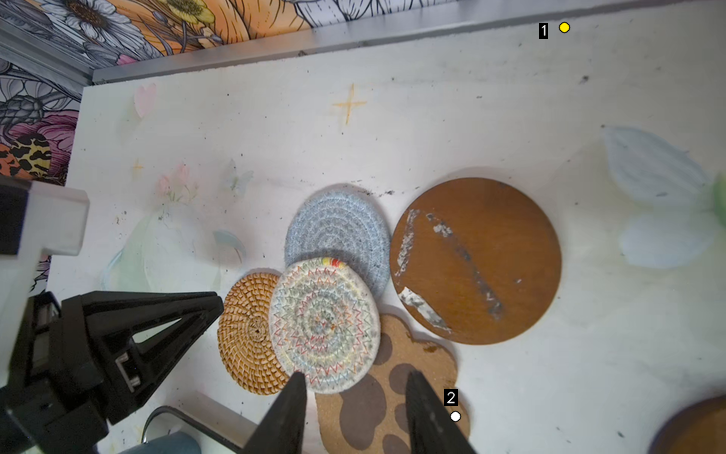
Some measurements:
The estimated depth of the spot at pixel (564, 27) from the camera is 178mm.
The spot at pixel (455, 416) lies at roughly 177mm from the camera.
